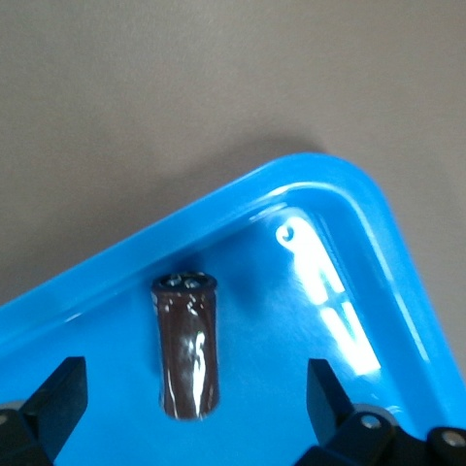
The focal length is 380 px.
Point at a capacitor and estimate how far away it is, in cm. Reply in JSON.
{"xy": [186, 344], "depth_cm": 16.2}
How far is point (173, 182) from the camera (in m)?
0.175
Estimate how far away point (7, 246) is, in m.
0.179
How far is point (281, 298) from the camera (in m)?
0.186
